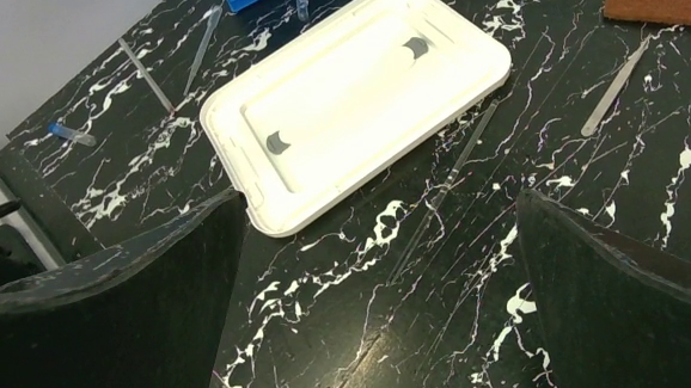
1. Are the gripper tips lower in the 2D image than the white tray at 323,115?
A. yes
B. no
A
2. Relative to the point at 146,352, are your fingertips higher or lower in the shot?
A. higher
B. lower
A
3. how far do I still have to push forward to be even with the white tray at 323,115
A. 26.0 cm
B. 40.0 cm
A
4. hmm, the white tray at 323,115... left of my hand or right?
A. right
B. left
B
